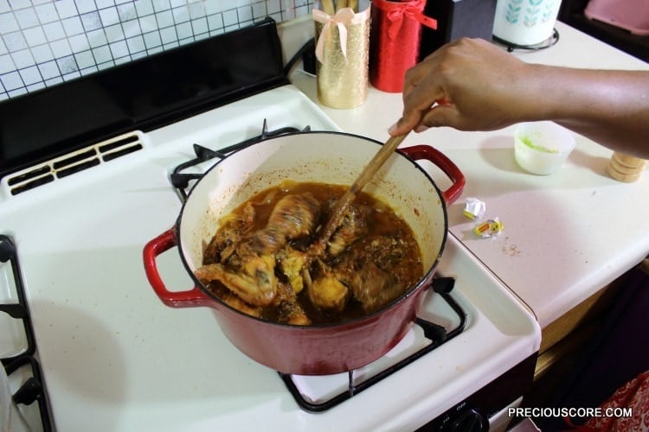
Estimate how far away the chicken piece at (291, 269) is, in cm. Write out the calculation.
Endpoints: (299, 250), (295, 293)
Physical size ≈ 6.0 cm
Apparent size = √((299 - 295)² + (293 - 250)²) = 43 px
Focal length ≈ 520 px
Distance from the camera = focal length × physical size / apparent size = 520 × 6.0 / 43 = 72.6 cm
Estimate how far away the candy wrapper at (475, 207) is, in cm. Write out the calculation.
Endpoints: (463, 210), (485, 209)
Physical size ≈ 3.7 cm
Apparent size = √((485 - 463)² + (210 - 209)²) = 22 px
Distance from the camera = focal length × physical size / apparent size = 520 × 3.7 / 22 = 87.5 cm
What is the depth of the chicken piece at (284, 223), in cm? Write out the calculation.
Endpoints: (309, 193), (262, 254)
Physical size ≈ 11.6 cm
Apparent size = √((309 - 262)² + (254 - 193)²) = 77 px
Distance from the camera = focal length × physical size / apparent size = 520 × 11.6 / 77 = 78.3 cm
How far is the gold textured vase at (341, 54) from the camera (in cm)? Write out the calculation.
Endpoints: (341, 0), (341, 109)
Physical size ≈ 21.5 cm
Apparent size = 109 - 0 = 109 px
Distance from the camera = focal length × physical size / apparent size = 520 × 21.5 / 109 = 102.6 cm
